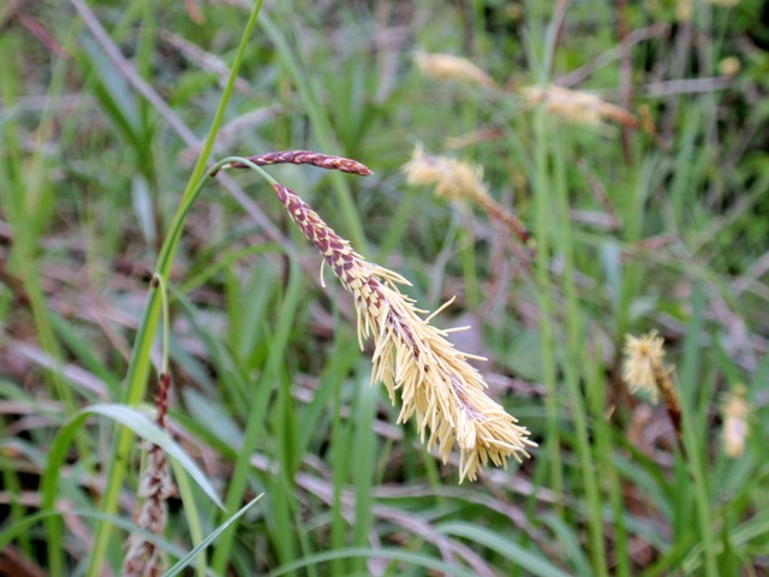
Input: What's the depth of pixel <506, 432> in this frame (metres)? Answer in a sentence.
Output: The camera sees pixel <506, 432> at a depth of 0.130 m.
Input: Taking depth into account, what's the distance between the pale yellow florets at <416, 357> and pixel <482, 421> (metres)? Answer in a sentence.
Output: The distance separating the pale yellow florets at <416, 357> and pixel <482, 421> is roughly 0.010 m.
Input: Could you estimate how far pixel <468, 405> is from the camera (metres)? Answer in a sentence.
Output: From the viewpoint of this photo, pixel <468, 405> is 0.131 m away.
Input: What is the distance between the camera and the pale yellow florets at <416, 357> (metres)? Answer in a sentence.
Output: The z-distance from the camera to the pale yellow florets at <416, 357> is 0.131 m.
